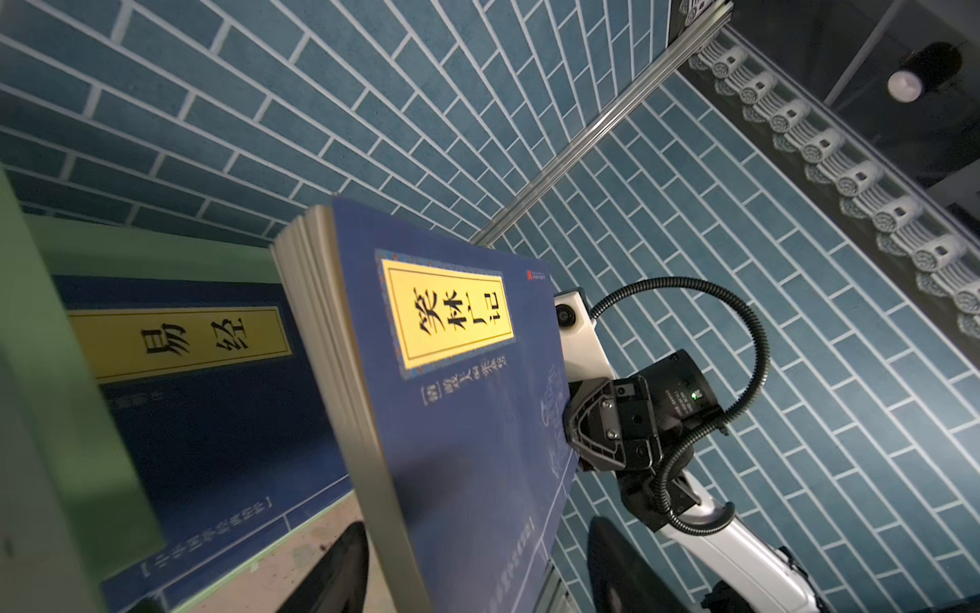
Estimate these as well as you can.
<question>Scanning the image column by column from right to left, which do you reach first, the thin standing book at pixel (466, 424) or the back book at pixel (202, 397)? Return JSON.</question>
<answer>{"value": "the thin standing book"}</answer>
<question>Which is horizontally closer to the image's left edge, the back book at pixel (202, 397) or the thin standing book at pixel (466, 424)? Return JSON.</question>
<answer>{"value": "the back book"}</answer>
